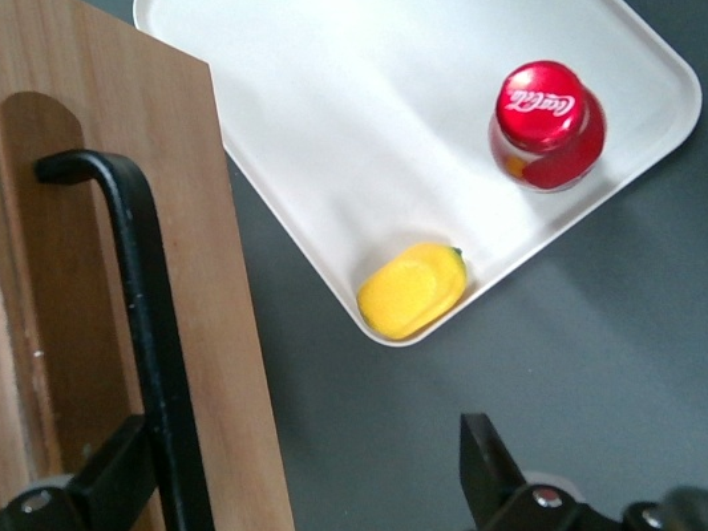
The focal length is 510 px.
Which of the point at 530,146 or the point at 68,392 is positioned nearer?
the point at 68,392

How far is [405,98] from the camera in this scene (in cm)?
37.0

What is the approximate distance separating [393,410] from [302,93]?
259mm

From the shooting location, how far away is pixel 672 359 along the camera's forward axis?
33.1 cm

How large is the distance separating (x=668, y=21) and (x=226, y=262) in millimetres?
301

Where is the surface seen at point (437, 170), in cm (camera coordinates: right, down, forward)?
(6.0, -6.9, 36.8)

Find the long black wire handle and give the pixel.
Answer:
(153, 327)

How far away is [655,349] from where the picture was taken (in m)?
0.334

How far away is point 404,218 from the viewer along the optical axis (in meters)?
0.380

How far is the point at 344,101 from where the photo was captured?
15.21 inches

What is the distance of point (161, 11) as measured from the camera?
432 mm

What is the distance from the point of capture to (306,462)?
0.437 m

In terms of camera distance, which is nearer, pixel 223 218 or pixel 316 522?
pixel 223 218

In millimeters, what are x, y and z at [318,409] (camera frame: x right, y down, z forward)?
(-30, 119, 428)

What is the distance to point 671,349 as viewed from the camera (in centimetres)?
33.1

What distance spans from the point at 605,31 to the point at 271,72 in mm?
240

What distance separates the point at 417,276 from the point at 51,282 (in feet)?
0.782

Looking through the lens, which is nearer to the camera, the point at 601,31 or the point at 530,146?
the point at 530,146
